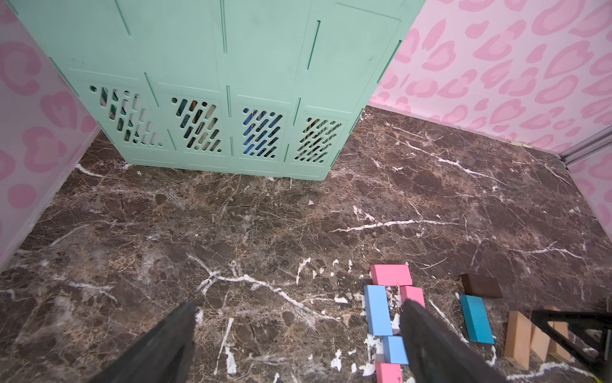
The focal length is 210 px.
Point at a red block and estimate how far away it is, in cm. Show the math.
Position in the image: (387, 274)
Edges: (371, 275), (410, 275)
Apparent size = 410 − 371 = 39 px
Physical size ≈ 6.4 cm
Depth = focal length × physical size / apparent size = 210 × 6.4 / 39 = 34.5 cm
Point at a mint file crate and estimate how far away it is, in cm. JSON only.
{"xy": [217, 85], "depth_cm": 23.3}
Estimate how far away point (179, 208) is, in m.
0.325
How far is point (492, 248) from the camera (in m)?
0.417
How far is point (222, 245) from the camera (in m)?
0.313
